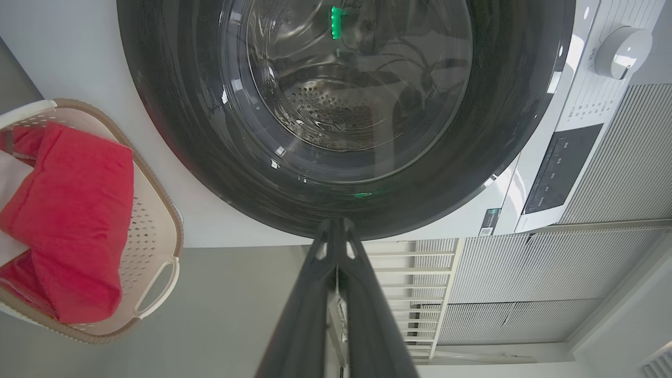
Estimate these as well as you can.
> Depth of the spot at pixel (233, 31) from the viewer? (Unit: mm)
317 millimetres
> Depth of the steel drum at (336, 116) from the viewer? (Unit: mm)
386 millimetres
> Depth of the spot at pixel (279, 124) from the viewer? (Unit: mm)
393 millimetres
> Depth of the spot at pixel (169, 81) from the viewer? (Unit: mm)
307 millimetres
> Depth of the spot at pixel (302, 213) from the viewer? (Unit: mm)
408 millimetres
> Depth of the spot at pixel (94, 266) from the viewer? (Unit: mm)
301 millimetres
